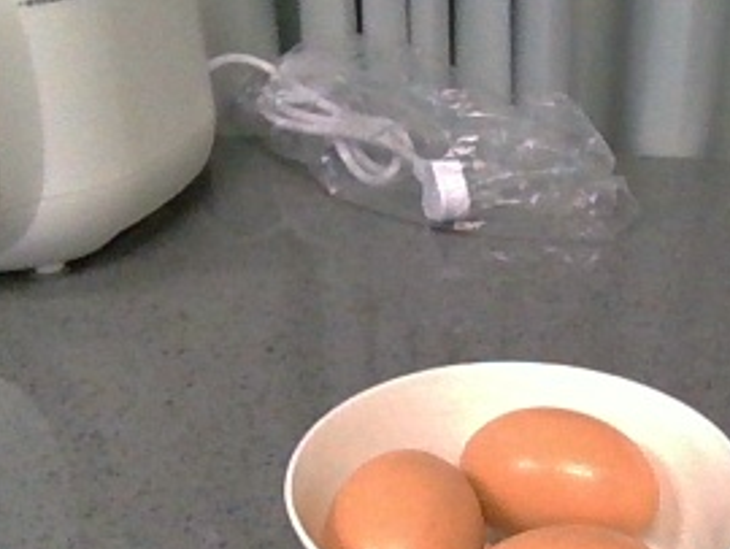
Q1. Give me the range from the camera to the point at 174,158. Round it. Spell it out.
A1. Twenty-two inches.

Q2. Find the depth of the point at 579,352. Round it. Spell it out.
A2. Seventeen inches.

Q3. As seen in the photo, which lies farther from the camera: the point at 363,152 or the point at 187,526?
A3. The point at 363,152.

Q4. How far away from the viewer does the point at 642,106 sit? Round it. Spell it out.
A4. Twenty-seven inches.

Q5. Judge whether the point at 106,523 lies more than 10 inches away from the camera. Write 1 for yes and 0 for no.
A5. 1

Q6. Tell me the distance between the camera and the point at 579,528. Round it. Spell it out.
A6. Ten inches.

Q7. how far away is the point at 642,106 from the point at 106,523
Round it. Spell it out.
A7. Nineteen inches.

